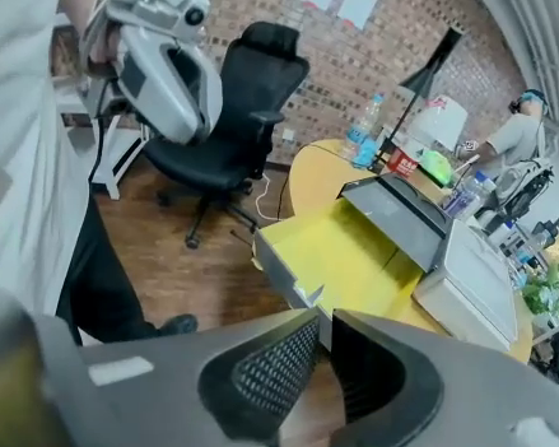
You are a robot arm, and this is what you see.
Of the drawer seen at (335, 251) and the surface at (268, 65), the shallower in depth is the drawer seen at (335, 251).
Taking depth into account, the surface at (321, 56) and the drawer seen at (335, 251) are 148.1 centimeters apart.
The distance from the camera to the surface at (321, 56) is 109.0 centimeters.
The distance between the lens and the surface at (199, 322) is 83.0 centimeters.
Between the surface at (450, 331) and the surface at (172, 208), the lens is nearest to the surface at (450, 331).
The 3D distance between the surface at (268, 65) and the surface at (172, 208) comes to 101.3 centimeters.
